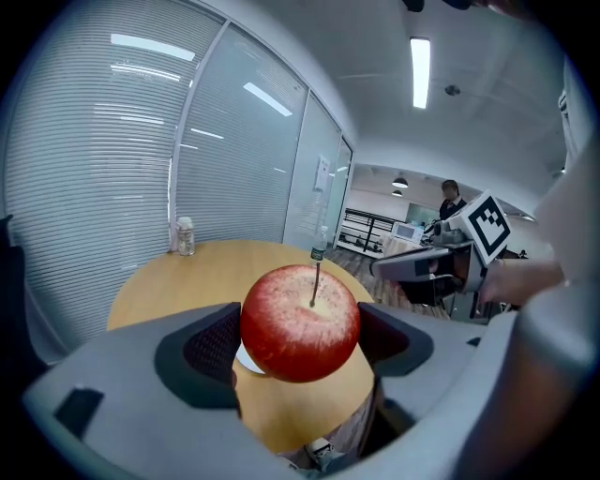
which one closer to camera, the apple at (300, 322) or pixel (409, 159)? apple at (300, 322)
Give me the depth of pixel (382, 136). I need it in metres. 2.59
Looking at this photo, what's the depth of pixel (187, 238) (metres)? 0.56
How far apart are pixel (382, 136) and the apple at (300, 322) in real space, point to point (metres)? 3.98
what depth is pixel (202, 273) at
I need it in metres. 0.49
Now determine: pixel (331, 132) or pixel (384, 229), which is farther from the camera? pixel (384, 229)
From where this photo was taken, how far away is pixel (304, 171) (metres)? 1.55
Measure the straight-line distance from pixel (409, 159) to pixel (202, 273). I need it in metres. 3.85
